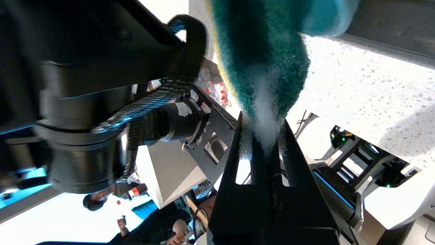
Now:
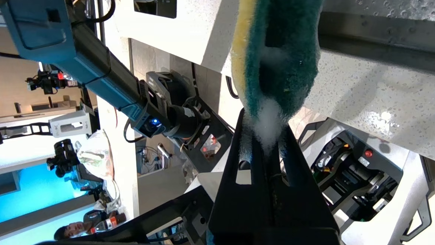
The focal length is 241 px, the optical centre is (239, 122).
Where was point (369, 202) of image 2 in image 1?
[395, 163]
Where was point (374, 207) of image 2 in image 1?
[402, 171]
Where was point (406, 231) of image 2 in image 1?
out of view
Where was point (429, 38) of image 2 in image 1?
out of view
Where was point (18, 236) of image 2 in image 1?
[59, 200]
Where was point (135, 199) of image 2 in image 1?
[151, 173]
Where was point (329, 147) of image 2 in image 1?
hidden
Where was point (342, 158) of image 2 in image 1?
hidden
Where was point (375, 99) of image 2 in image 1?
out of view
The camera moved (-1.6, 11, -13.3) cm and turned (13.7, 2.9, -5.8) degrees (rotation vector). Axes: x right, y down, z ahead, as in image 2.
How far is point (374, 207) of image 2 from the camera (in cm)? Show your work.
Same point in image 1: (402, 171)
Lens distortion: small
Corrected for the turn = (402, 171) rotated by (-13.7, -2.9, 5.8) degrees = (389, 250)
Parallax in y = 250 - 207 = 43 px
Pixels from centre = 250 - 122 = 128 px
Depth = (focal length * move down - pixels from centre * move ahead) / parallax = (241 * 11 - 128 * (-13.3)) / 43 = (2651 - (-1702.4)) / 43 = 4353.4 / 43 = 101.2 cm
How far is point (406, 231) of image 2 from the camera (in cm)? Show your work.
Same point in image 1: out of view, so can't triangulate
Estimated depth ~ 91.8 cm
